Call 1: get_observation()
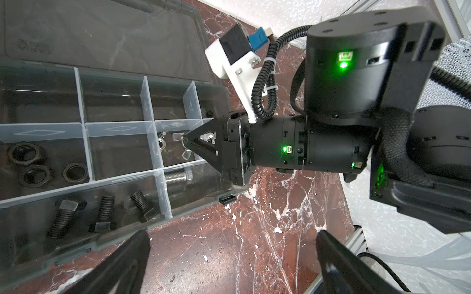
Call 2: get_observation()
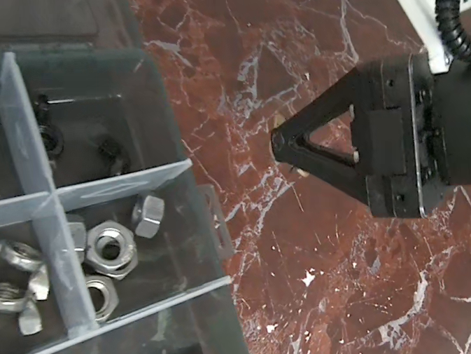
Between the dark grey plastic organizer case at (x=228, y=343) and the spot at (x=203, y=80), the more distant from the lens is the spot at (x=203, y=80).
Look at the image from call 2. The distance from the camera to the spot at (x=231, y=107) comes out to 36.6 cm.
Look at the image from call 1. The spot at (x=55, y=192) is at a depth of 16.3 cm.
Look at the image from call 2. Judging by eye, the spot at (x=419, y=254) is 42.9 cm from the camera.
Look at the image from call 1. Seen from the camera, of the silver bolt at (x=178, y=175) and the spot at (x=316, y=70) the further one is the silver bolt at (x=178, y=175).
